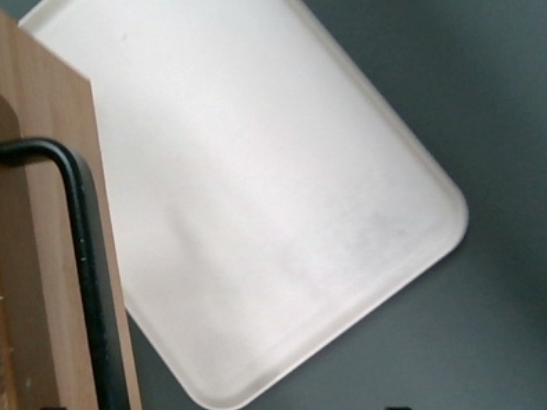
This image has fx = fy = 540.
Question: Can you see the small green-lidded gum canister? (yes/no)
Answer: No.

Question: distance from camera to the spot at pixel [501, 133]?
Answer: About 0.435 m.

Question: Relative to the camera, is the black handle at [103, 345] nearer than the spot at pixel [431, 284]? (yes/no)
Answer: Yes.

